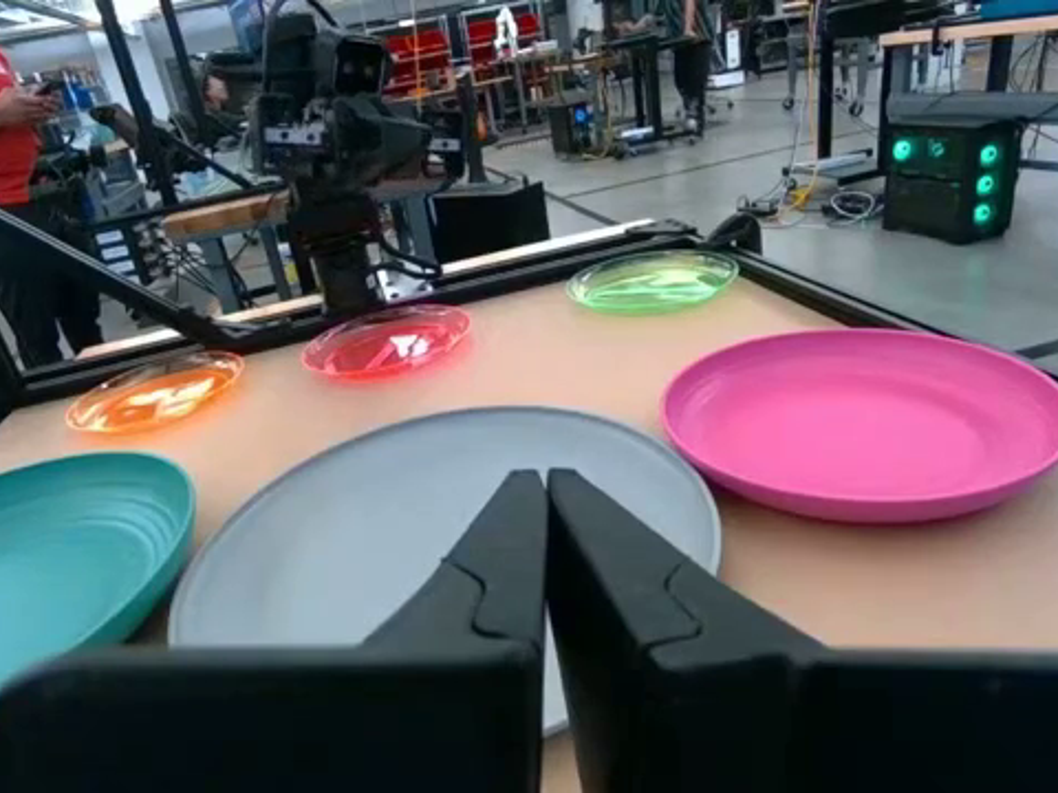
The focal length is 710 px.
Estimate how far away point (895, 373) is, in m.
0.438
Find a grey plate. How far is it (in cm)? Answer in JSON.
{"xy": [333, 542], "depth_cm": 38.5}
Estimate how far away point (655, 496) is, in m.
0.373
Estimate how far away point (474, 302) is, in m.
0.775
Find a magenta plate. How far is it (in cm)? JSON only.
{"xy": [854, 426], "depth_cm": 41.0}
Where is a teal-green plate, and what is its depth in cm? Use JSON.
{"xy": [20, 569], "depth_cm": 43.9}
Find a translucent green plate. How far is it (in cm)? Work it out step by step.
Pixel: (649, 283)
Opposite edges: (569, 291), (734, 276)
Size in pixels = sqrt((734 - 569)**2 + (291 - 276)**2) = 166 px
Physical size ~ 15.8 cm
Distance = focal length * physical size / size in pixels = 710 * 15.8 / 166 = 67.6 cm
